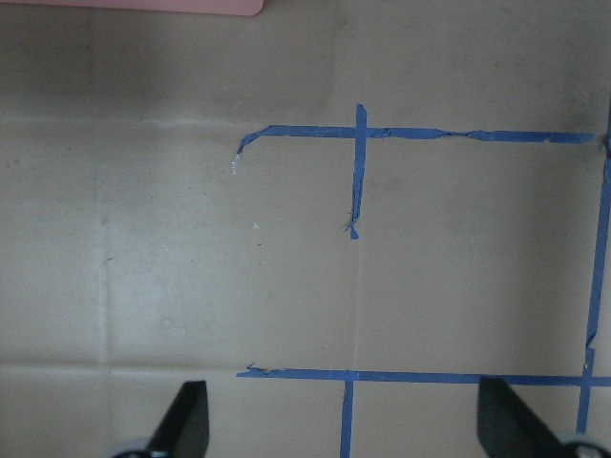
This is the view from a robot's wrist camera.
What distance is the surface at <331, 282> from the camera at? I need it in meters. ~0.437 m
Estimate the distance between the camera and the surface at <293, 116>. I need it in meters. ~0.418 m
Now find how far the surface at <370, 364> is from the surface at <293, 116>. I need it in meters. ~0.256 m
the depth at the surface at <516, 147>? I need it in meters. ~0.421 m
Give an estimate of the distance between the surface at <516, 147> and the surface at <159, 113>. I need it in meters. ~0.338 m
